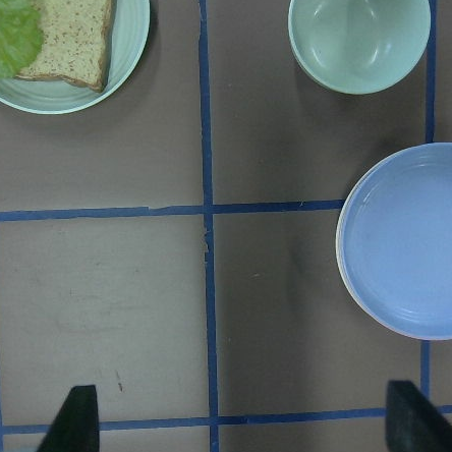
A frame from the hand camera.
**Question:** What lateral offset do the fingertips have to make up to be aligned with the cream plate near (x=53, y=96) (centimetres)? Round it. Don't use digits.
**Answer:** left: seventeen centimetres

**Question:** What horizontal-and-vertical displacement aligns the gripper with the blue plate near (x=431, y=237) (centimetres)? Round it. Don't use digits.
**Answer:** right: twenty-three centimetres, up: zero centimetres

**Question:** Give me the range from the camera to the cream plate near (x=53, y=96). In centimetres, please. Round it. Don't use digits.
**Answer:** forty-eight centimetres

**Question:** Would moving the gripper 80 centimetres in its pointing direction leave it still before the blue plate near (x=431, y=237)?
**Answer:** no

